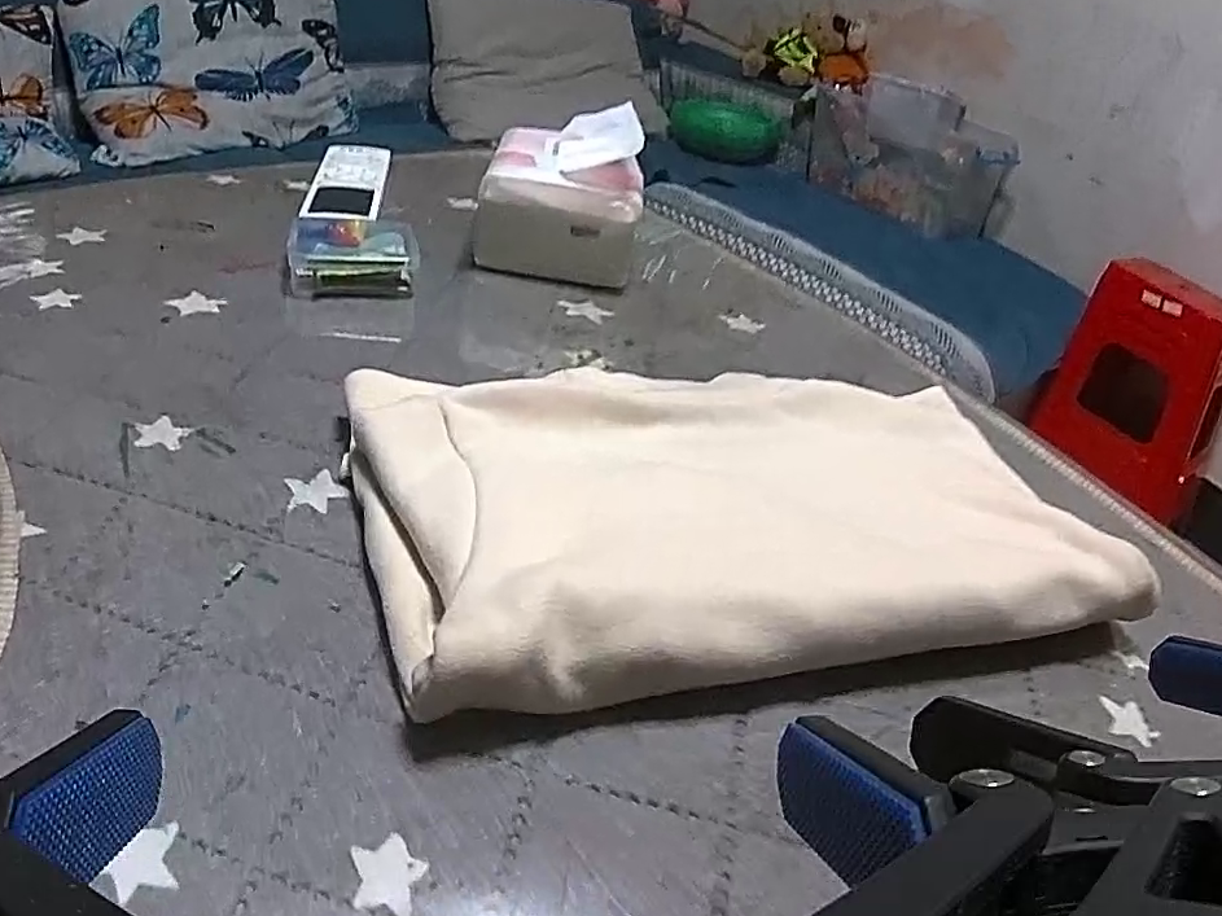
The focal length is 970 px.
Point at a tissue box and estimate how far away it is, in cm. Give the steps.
Location: (569, 228)
Endpoints: (478, 191), (637, 223)
Size in the image = √((637 - 478)² + (223 - 191)²) = 162 px
Actual size ≈ 8.7 cm
Depth = focal length · actual size / size in the image = 970 · 8.7 / 162 = 52.1 cm
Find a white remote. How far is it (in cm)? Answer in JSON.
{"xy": [346, 187], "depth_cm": 57.9}
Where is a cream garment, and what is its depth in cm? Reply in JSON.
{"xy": [569, 538], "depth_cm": 27.7}
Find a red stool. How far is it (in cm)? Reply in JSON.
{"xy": [1146, 375], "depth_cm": 143.3}
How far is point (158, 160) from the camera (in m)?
1.745
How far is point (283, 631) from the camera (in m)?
0.271
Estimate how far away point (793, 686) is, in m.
0.273
